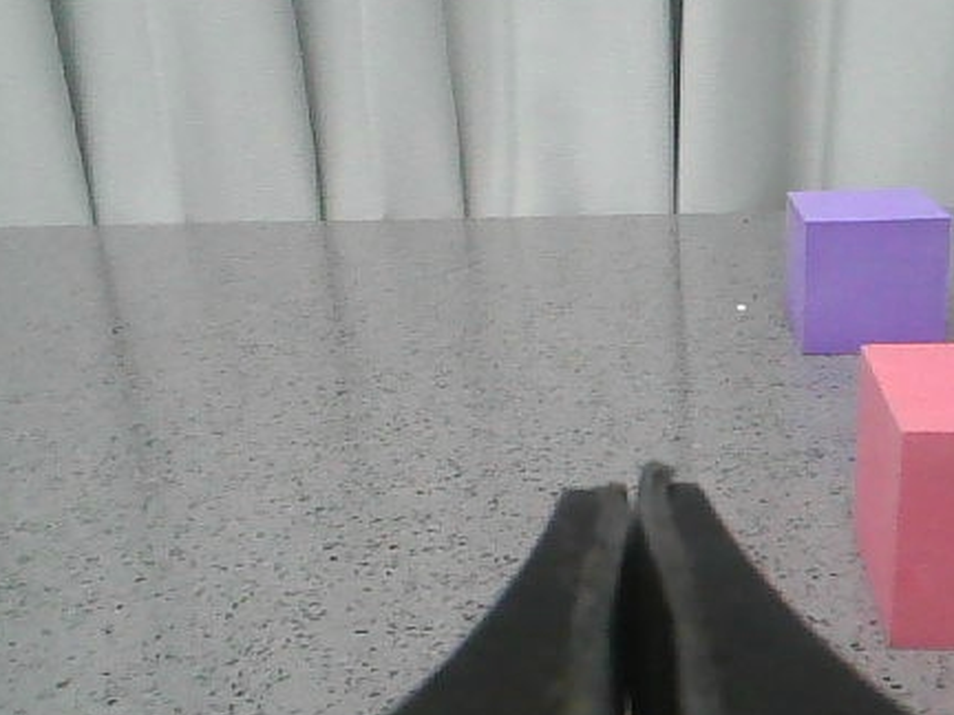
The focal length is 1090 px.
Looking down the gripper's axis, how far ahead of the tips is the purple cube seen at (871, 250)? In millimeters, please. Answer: 334 mm
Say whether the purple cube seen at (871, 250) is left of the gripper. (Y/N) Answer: N
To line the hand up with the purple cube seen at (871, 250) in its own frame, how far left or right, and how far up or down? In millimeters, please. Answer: right 106 mm, down 63 mm
